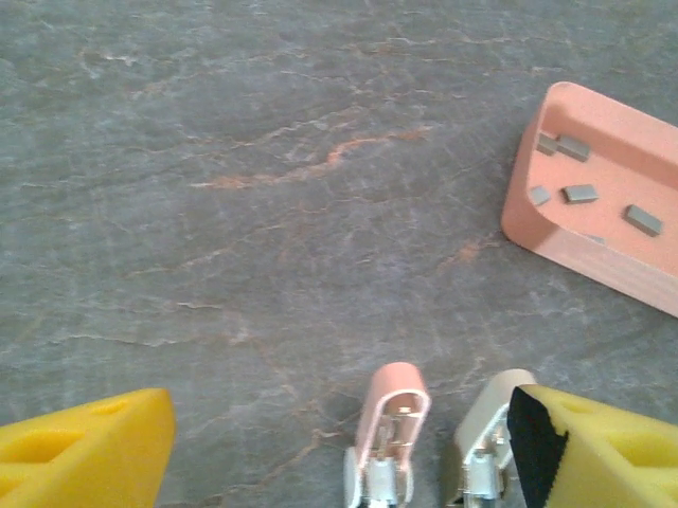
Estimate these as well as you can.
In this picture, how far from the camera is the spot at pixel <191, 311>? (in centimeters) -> approx. 23cm
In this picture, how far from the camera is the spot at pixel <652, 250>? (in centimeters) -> approx. 31cm
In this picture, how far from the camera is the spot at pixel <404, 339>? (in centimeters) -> approx. 25cm
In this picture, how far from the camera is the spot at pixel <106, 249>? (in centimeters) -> approx. 24cm
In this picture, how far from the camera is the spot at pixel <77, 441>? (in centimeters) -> approx. 7cm
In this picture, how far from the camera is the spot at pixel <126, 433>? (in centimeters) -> approx. 8cm
